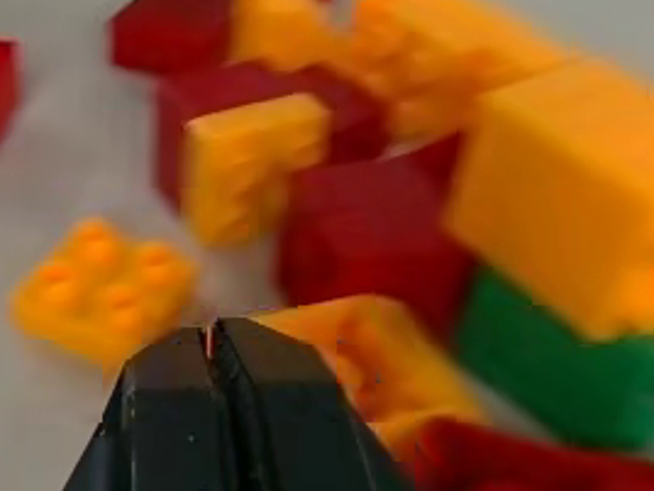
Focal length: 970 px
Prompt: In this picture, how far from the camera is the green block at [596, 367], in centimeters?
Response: around 18.7 cm

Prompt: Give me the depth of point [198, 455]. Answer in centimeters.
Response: around 6.8 cm

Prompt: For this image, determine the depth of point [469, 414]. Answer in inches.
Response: around 7.1 in

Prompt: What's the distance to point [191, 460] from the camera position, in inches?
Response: around 2.7 in

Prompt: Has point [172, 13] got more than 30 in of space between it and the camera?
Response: no

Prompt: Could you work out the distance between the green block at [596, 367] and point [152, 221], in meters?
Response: around 0.107 m

